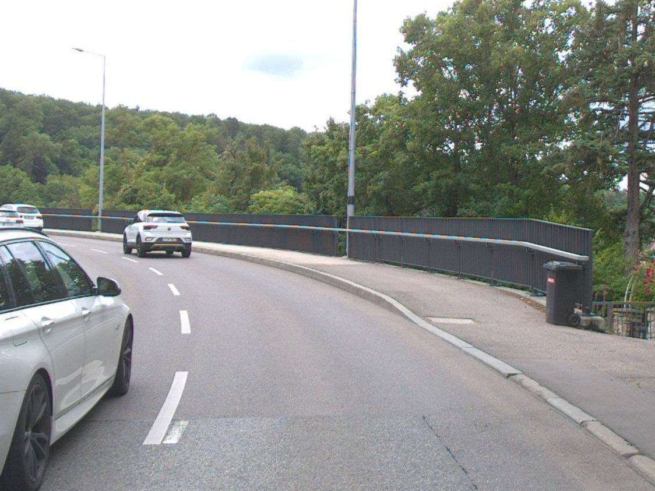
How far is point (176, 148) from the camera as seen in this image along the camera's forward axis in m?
60.3

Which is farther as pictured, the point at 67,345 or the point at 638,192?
the point at 638,192

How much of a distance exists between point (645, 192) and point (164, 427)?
23159mm

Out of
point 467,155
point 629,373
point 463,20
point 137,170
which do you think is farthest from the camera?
point 137,170

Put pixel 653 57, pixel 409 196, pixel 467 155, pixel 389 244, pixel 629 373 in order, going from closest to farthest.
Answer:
pixel 629 373 < pixel 653 57 < pixel 389 244 < pixel 467 155 < pixel 409 196

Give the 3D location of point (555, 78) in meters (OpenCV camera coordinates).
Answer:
(7.47, -5.22, 30.31)

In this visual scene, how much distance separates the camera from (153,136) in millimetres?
68914

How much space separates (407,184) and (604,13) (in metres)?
10.2

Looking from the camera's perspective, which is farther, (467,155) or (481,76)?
(467,155)

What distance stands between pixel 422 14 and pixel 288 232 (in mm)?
10780

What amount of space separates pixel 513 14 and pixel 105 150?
1354 inches

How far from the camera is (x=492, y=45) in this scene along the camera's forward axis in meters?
31.8

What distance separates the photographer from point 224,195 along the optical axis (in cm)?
5088

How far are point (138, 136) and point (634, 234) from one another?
50.1 meters

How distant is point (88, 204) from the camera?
227ft

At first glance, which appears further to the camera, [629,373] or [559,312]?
[559,312]

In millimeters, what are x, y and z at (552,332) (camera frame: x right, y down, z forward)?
(3174, 1170, 13172)

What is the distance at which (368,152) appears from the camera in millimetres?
38517

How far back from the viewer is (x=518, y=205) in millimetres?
28695

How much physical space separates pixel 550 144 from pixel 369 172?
9175 millimetres

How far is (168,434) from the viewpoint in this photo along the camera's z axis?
22.7 ft

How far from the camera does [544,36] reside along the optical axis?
2815 cm

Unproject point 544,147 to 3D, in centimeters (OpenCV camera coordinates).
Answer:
(645, -278, 2759)
